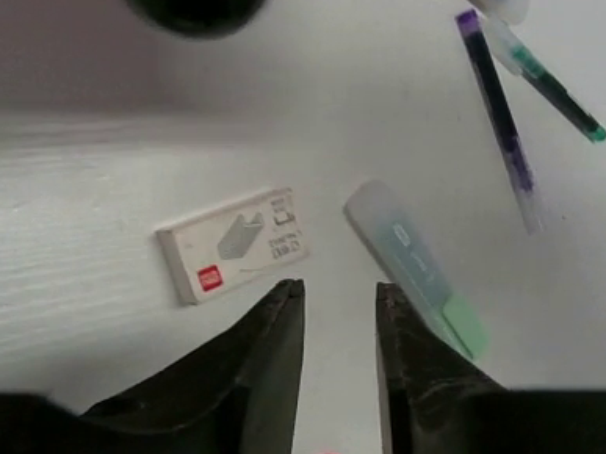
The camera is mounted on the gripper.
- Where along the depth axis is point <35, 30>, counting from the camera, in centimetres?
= 21.4
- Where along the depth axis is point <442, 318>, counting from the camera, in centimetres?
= 31.3
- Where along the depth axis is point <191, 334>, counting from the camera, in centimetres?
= 24.8
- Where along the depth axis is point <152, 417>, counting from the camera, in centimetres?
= 7.1
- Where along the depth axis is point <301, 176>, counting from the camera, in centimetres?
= 27.5
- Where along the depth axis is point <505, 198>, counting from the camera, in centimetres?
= 35.8
